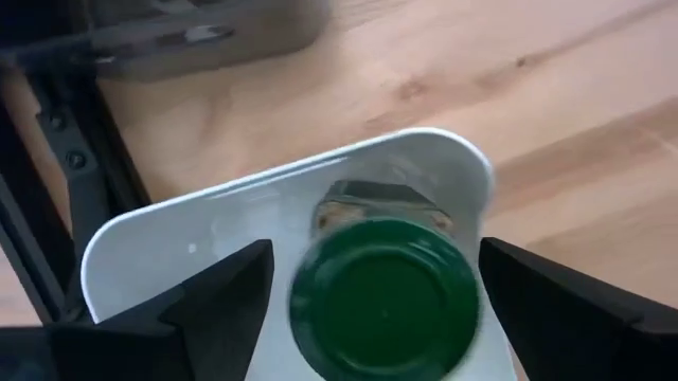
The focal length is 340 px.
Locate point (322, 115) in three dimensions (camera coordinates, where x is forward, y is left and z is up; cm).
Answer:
(18.4, 1.0, 4.2)

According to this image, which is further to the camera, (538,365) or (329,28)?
(329,28)

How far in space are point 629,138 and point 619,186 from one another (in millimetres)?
26

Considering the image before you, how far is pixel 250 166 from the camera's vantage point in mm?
191

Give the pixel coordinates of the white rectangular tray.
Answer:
(191, 249)

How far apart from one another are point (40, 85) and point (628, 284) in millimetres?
326

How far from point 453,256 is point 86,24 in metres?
0.22

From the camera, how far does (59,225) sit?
196 millimetres

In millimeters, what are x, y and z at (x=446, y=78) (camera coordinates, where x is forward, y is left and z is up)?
(178, -55, 60)

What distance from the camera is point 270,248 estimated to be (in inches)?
3.93

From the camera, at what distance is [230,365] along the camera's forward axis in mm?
75

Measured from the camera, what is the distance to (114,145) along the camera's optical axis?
184 mm

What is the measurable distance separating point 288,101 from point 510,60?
0.384 ft

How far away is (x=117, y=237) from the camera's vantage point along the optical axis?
11.6 cm

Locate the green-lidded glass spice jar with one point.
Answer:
(384, 296)

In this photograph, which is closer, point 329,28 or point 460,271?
point 460,271

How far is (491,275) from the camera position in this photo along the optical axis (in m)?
0.10

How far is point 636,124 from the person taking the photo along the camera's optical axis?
17.6 centimetres

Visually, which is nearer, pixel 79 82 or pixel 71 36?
pixel 71 36
